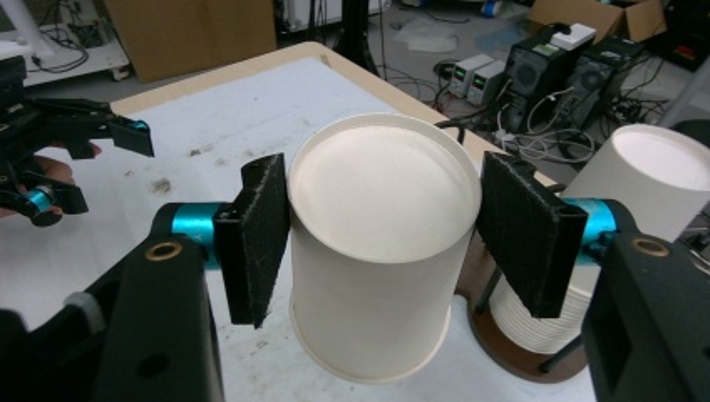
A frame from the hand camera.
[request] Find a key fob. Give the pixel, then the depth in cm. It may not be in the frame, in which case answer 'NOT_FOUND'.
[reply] NOT_FOUND
